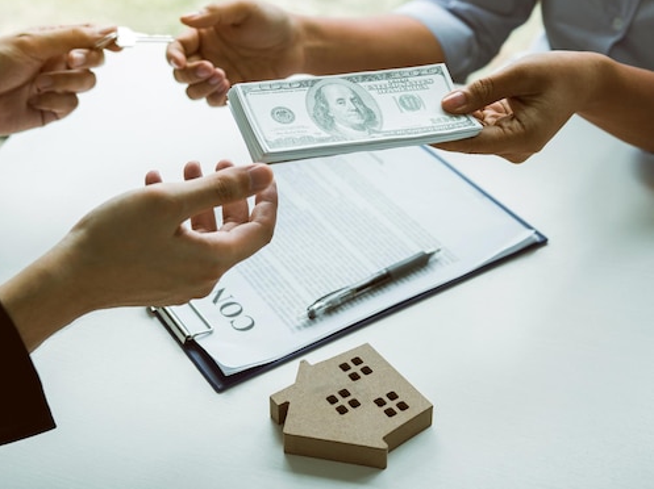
estimated width of the silver ballpoint pen ... 0.4 inches
measured depth of the wooden house model ... 33.8 inches
the black clipboard span ... 10.7 inches
real distance the black clipboard at [245, 375] to the silver ballpoint pen at [369, 283] ... 5.2 inches
